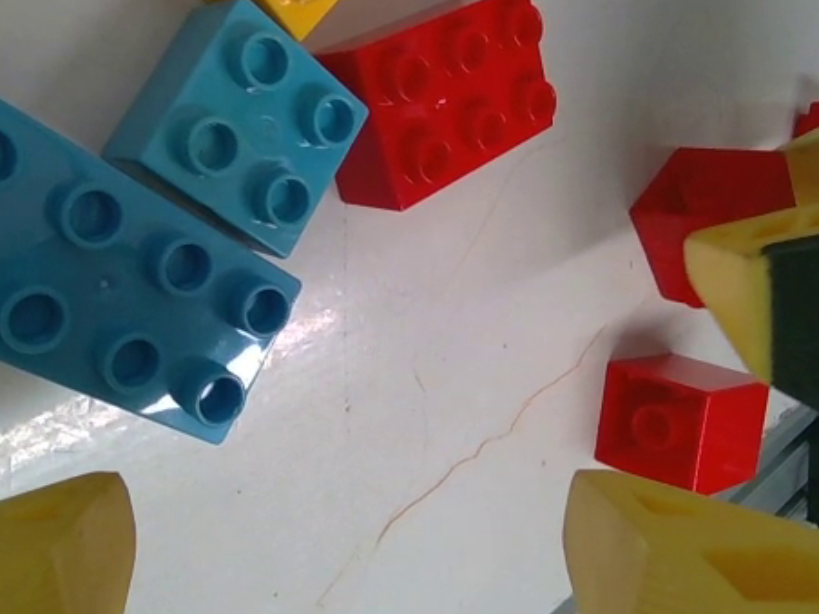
From the camera's angle, does the square blue brick located at (x=234, y=125) head right if it's pushed at the studded red brick located at (x=452, y=91)? Yes
If the photo were cut vertically halfway between the square blue brick located at (x=234, y=125) and the long blue brick located at (x=55, y=261), would the long blue brick located at (x=55, y=261) be on the right or left piece? Left
For someone behind the camera facing the same way, is the long blue brick located at (x=55, y=261) on their right-hand side? No
